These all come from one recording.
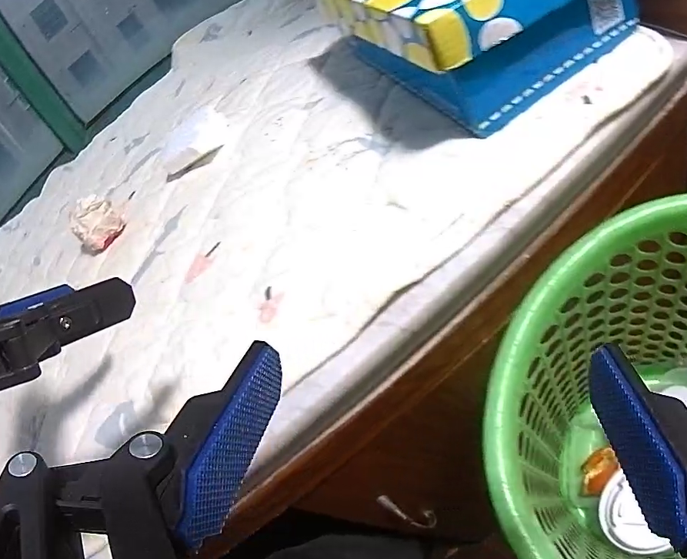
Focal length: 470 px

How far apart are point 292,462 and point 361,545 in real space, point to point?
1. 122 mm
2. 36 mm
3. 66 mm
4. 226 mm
4
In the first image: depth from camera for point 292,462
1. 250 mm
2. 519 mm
1
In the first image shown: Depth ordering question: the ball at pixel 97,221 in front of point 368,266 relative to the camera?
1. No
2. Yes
1
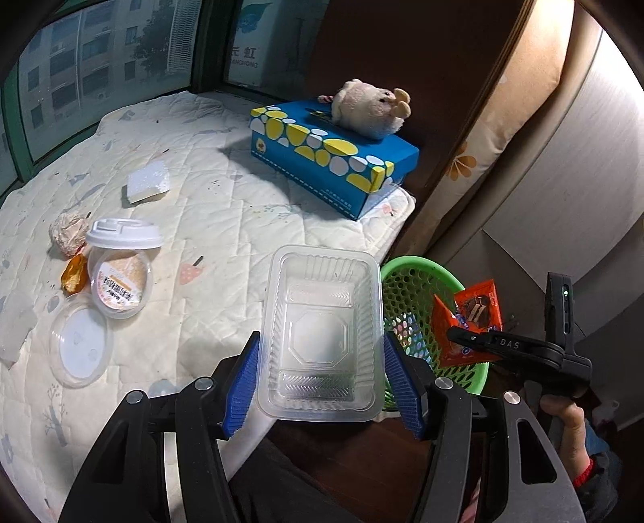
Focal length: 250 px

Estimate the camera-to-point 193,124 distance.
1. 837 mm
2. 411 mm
2
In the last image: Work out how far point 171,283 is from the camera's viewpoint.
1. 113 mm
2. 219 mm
2
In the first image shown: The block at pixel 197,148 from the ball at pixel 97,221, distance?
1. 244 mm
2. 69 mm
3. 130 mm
3
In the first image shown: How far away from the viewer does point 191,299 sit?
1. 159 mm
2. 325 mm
2
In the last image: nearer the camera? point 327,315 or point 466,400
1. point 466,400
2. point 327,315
1
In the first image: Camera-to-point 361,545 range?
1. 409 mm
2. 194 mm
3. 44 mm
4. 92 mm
1
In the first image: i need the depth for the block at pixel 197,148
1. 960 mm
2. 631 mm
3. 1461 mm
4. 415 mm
4
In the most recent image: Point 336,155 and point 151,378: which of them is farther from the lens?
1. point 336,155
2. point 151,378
1
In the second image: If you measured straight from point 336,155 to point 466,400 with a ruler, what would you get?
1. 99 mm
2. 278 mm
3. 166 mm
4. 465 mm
2
